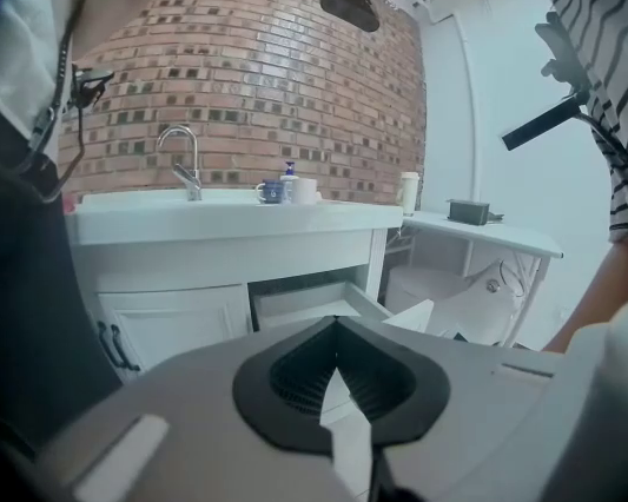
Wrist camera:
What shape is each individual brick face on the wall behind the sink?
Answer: Rectangular
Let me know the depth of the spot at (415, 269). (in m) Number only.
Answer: 0.944
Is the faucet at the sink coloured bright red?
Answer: No, the faucet is silver.
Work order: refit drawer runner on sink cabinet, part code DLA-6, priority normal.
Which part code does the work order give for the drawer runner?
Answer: DLA-6
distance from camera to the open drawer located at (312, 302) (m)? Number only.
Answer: 0.457
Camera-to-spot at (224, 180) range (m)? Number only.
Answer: 0.638
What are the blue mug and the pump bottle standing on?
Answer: A white sink counter
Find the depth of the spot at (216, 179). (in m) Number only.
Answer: 0.624
